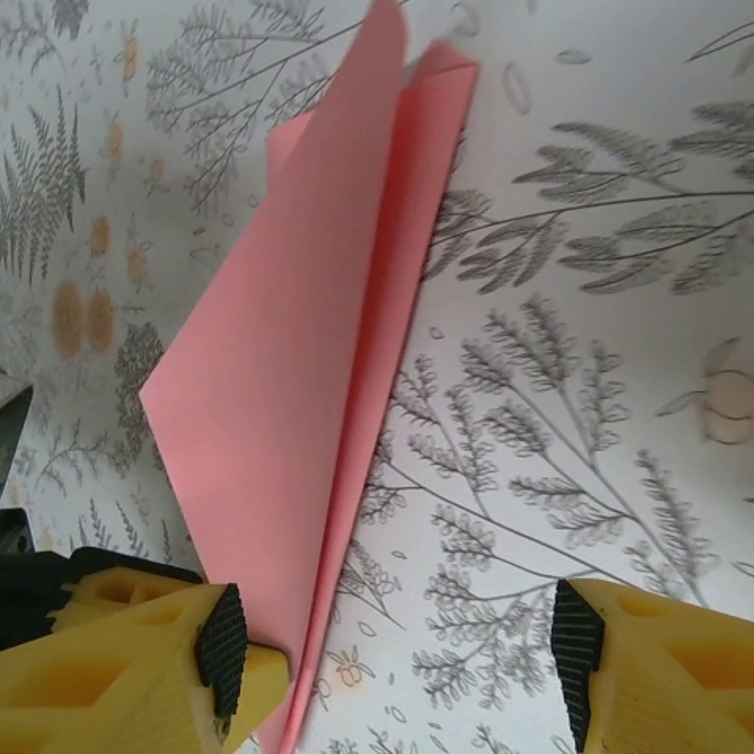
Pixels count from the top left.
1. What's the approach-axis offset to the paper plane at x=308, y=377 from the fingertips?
About 6.4 cm.
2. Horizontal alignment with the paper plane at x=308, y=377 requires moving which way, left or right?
My answer: left.
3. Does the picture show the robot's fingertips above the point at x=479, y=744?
Yes.
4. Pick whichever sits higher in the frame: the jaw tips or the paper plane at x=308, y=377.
The paper plane at x=308, y=377 is higher in the frame.
